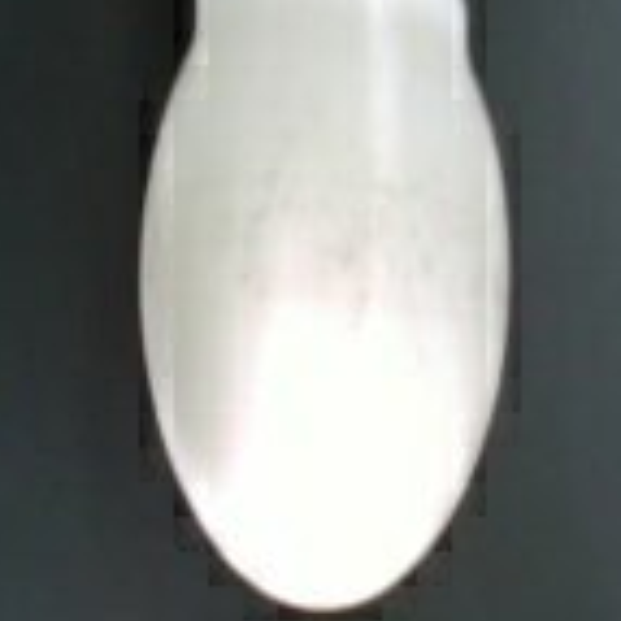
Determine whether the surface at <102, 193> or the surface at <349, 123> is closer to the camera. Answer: the surface at <349, 123>
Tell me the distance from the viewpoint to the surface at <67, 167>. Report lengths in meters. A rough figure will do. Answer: 0.14 metres
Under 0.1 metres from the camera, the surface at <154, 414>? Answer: no
